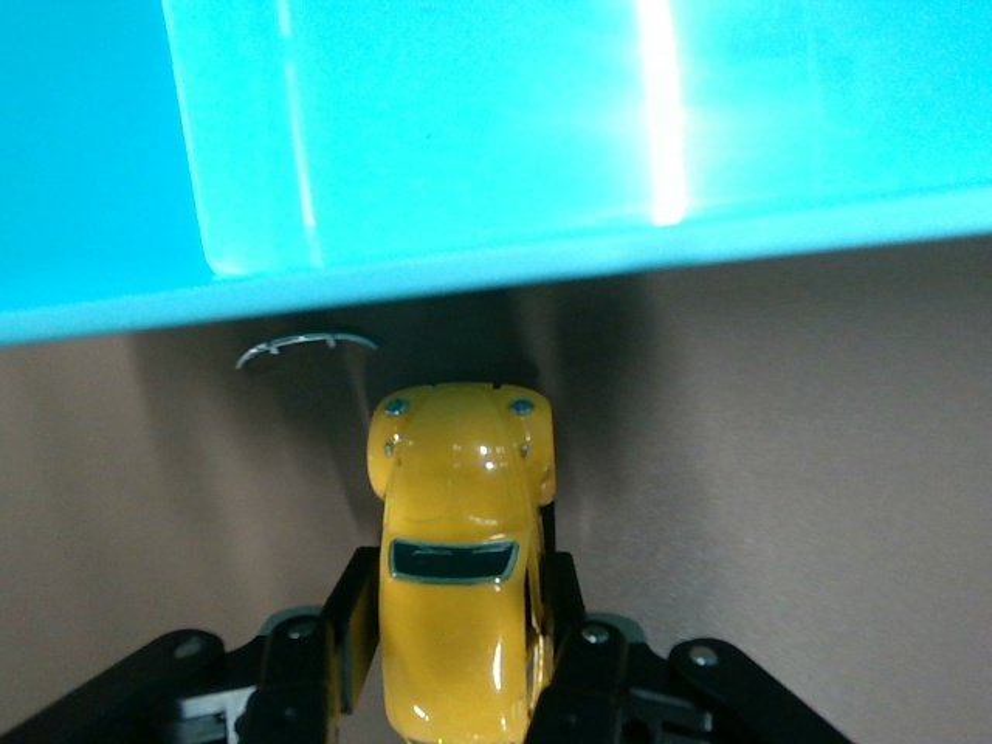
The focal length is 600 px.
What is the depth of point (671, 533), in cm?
16.3
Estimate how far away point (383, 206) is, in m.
0.162
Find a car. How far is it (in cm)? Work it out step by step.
Location: (459, 450)
Endpoints: (380, 567), (541, 560)
Span in pixels = √((541 − 380)² + (567 − 560)²) = 161 px
Physical span ≈ 3.6 cm
Depth = focal length × physical span / span in pixels = 600 × 3.6 / 161 = 13.4 cm
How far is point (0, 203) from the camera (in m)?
0.101
